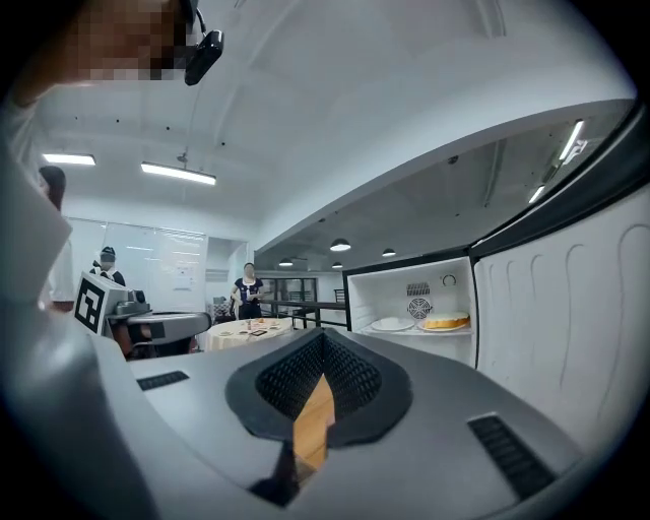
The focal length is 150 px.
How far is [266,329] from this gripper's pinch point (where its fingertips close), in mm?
1696

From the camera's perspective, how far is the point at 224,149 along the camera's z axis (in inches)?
88.72

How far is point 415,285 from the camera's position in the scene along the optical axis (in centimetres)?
54.6

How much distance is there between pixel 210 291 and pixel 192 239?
170.3 centimetres

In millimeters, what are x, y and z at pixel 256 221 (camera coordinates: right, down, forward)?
(-1701, -821, 3546)

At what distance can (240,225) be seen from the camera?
3.274 m

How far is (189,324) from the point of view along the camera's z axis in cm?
13.9

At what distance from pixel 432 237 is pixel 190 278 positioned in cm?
671.2

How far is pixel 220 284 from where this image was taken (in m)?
3.740

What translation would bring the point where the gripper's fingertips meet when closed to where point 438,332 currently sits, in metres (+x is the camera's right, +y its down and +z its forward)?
(0.318, 0.161, 0.235)

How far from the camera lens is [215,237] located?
2889 millimetres

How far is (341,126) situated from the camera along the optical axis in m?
1.785

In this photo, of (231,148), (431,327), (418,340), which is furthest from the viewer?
(231,148)

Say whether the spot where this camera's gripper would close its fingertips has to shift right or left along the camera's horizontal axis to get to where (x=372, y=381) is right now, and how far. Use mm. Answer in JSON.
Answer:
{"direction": "right", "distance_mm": 28}

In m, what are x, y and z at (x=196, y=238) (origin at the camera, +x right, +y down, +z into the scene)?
(-2.705, -0.358, 2.653)

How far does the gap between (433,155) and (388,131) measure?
0.583 meters

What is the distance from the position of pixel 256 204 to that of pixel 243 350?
4.113 m

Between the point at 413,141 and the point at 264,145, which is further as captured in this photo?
the point at 264,145

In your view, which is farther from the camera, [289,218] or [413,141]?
[289,218]

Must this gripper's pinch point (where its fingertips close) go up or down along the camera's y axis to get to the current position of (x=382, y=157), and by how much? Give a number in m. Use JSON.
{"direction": "up", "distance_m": 1.026}

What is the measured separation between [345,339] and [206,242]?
12.257ft

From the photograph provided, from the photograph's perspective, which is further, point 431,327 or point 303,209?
point 303,209

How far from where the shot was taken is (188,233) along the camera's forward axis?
2.526 meters

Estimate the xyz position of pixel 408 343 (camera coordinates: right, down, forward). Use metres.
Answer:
(0.340, 0.363, 0.532)

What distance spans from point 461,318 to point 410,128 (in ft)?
5.458

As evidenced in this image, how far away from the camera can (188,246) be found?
2512 mm

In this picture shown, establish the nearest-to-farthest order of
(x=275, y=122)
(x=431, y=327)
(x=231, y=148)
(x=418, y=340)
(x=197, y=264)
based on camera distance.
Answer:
(x=431, y=327) → (x=418, y=340) → (x=275, y=122) → (x=231, y=148) → (x=197, y=264)
